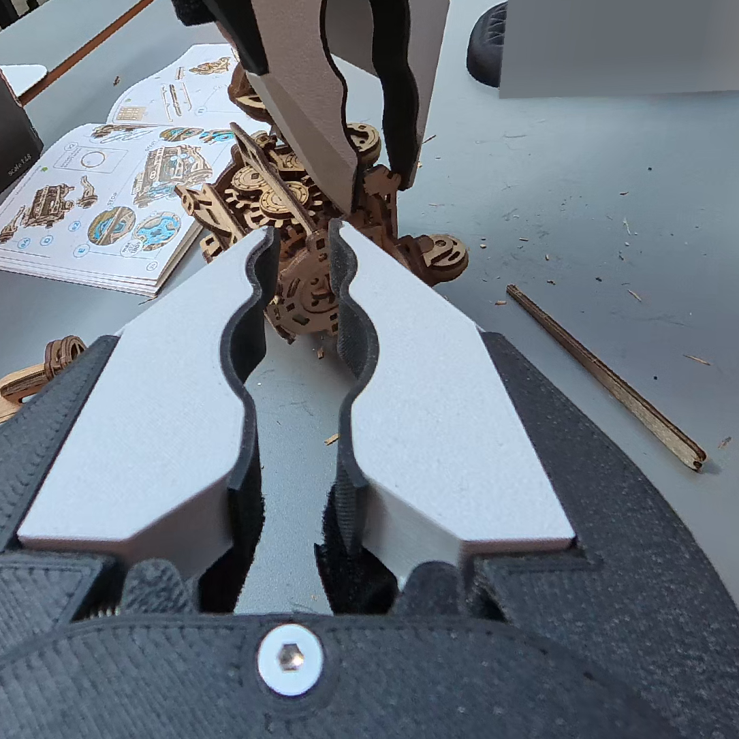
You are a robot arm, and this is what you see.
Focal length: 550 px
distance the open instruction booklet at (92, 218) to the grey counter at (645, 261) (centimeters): 29.4
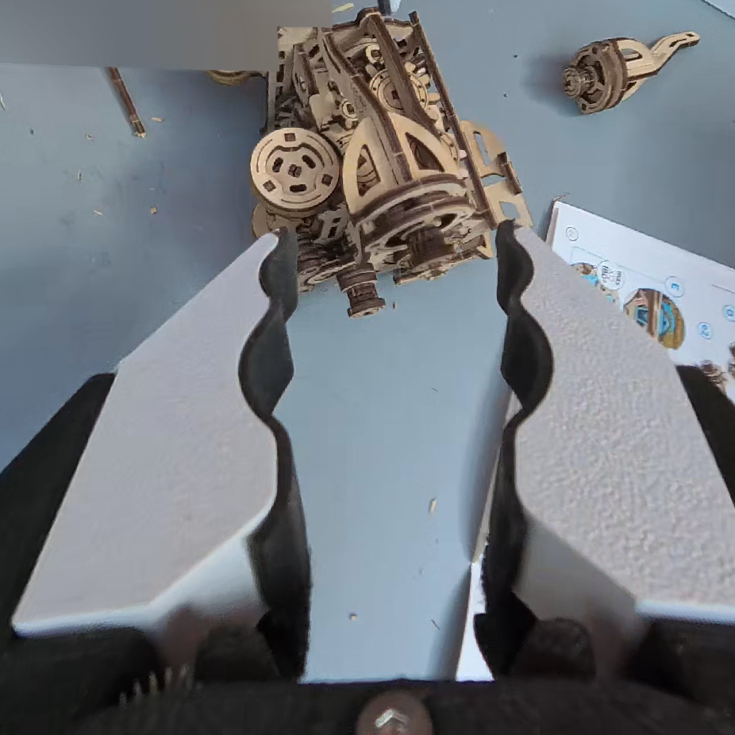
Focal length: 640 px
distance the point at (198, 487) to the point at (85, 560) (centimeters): 1.3
